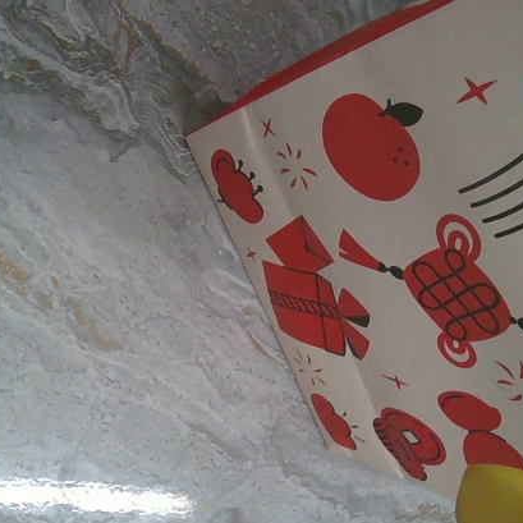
the paper bag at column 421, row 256 sideways distance from gripper = 7.7 cm right.
the paper bag along-axis offset from fingertips = 10.0 cm.
